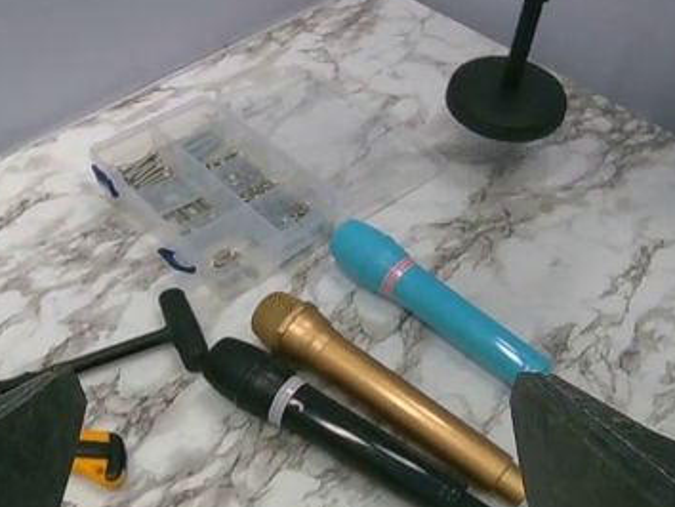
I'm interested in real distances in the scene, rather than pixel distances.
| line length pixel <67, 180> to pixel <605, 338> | 501 mm |
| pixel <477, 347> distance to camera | 561 mm |
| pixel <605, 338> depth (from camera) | 601 mm |
